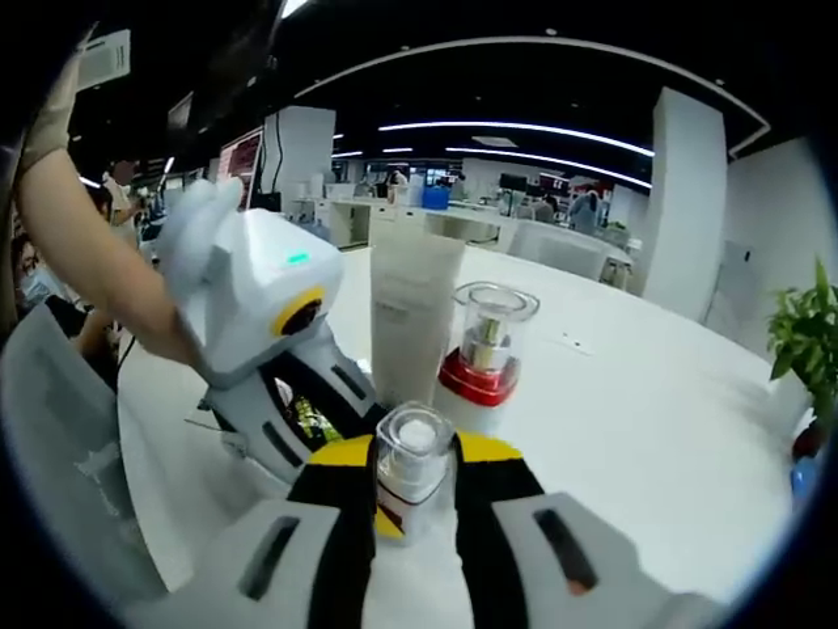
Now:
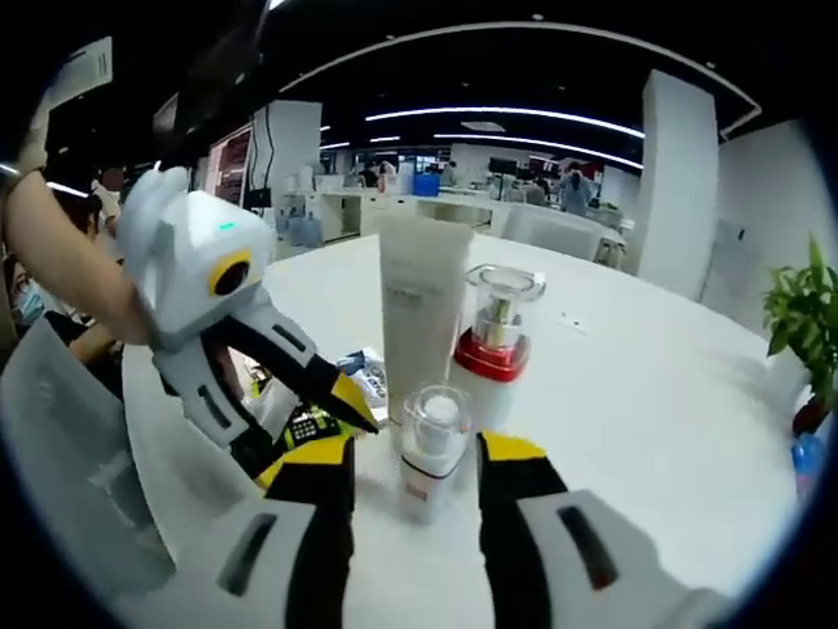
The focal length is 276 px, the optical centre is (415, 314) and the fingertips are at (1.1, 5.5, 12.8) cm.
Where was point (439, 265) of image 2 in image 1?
[429, 281]
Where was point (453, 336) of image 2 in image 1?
[440, 354]
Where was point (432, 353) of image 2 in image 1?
[418, 371]
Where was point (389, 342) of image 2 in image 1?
[376, 356]
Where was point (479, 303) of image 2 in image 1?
[467, 322]
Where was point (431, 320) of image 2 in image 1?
[419, 336]
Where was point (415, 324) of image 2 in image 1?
[402, 339]
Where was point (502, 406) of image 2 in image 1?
[486, 429]
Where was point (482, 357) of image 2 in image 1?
[468, 379]
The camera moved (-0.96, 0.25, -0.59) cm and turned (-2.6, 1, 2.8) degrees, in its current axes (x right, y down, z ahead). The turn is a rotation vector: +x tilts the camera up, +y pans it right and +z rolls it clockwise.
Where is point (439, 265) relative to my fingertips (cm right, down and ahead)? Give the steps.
Match in image 1: (429, 281)
Lens distortion: small
Without the rotation = (429, 281) rotated by (2.6, -1, -2.8) degrees = (422, 268)
Disparity in x = 422 - 439 = -17 px
Pixels from centre = 422 - 415 = 7 px
Depth = (focal length * move right - pixels from centre * move ahead) / disparity = (276 * (-0.96) - 7 * (-0.59)) / (-17) = (-264.96 - (-4.13)) / (-17) = -260.83 / (-17) = 15.3 cm
Right of the camera = (x - centre x) * depth / focal length = (439 - 415) * 15.3 / 276 = 1.3 cm
Down from the camera = (y - centre y) * depth / focal length = (265 - 314) * 15.3 / 276 = -2.7 cm
From the fingertips = (right, down, depth) - fingertips = (1.3, -2.7, 15.3) - (1.1, 5.5, 12.8) = (0.2, -8.2, 2.5) cm
If I closed now, would that point be between the fingertips? no
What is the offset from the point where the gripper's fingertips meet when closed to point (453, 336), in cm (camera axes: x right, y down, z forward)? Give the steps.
Match in image 1: (440, 354)
Lens distortion: small
Without the rotation = (440, 354) rotated by (2.6, -1, -2.8) degrees = (437, 340)
Disparity in x = 437 - 453 = -16 px
Pixels from centre = 437 - 415 = 22 px
Depth = (focal length * move right - pixels from centre * move ahead) / disparity = (276 * (-0.96) - 22 * (-0.59)) / (-16) = (-264.96 - (-12.98)) / (-16) = -251.98 / (-16) = 15.7 cm
Right of the camera = (x - centre x) * depth / focal length = (453 - 415) * 15.7 / 276 = 2.2 cm
Down from the camera = (y - centre y) * depth / focal length = (336 - 314) * 15.7 / 276 = 1.3 cm
From the fingertips = (right, down, depth) - fingertips = (2.2, 1.3, 15.7) - (1.1, 5.5, 12.8) = (1.1, -4.2, 2.9) cm
If I closed now, would that point be between the fingertips? no
